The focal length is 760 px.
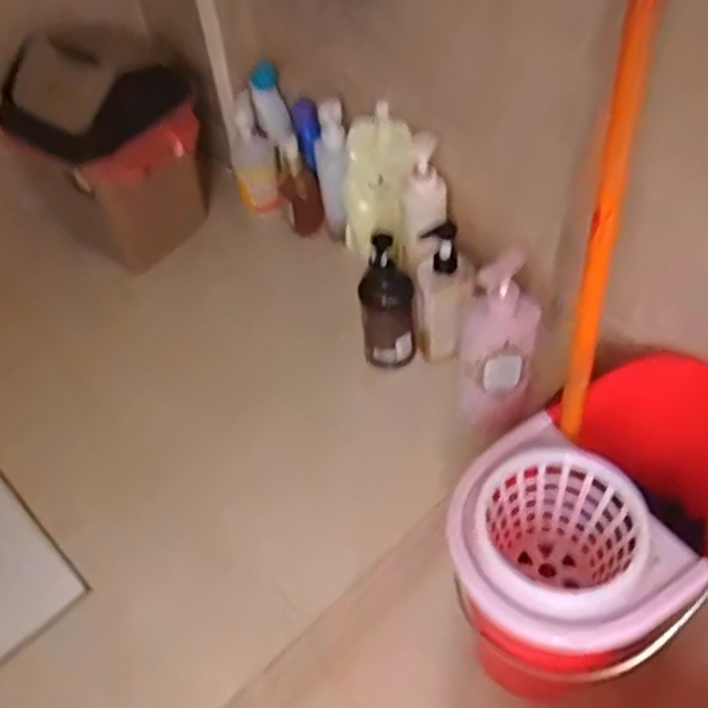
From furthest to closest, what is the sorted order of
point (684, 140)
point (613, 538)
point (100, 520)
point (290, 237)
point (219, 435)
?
1. point (290, 237)
2. point (219, 435)
3. point (100, 520)
4. point (613, 538)
5. point (684, 140)

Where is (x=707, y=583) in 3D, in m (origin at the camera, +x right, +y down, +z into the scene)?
(0.333, 0.216, 0.718)

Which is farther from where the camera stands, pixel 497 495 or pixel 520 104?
pixel 520 104

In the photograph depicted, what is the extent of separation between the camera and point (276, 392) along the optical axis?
115.4 cm

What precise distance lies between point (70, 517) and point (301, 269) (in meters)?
0.51

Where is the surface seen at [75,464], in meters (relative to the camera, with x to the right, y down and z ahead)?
(-0.386, 0.153, 1.061)

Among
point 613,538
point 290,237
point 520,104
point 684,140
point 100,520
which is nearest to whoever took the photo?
point 684,140

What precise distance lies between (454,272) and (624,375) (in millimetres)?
239

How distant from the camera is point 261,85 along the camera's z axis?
4.004 ft

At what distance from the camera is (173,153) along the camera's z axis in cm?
114.2

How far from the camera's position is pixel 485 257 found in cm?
111.6

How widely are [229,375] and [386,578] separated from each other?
0.39m

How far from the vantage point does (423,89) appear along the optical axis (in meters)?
1.01

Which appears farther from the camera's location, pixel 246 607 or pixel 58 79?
pixel 58 79

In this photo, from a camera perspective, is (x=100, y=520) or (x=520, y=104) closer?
(x=520, y=104)

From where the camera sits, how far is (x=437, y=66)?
38.32 inches

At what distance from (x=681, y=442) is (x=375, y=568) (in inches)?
16.44

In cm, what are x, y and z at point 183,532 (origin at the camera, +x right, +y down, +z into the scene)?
(-23.4, 24.5, 104.6)

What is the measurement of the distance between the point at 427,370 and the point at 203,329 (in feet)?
1.22

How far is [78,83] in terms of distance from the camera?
1102 millimetres

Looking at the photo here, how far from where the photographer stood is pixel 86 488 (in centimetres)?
104.1

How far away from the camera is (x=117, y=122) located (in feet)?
3.37

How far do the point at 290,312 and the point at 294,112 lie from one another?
32.5 centimetres
